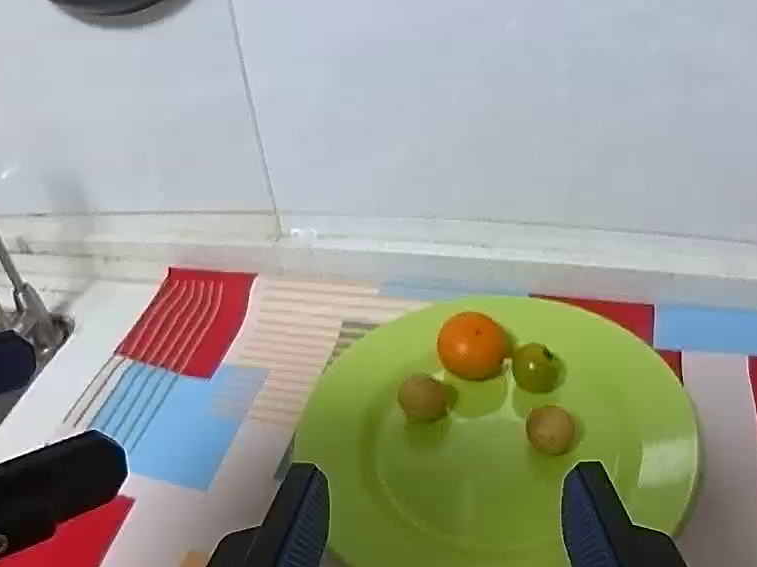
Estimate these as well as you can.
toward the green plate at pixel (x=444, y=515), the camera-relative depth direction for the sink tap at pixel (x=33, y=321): closer
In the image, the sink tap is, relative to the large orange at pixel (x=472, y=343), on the left.
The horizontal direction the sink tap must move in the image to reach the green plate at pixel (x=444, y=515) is right.
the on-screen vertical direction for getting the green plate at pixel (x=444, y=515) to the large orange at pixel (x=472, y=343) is up
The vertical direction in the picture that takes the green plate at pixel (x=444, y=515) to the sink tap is up.
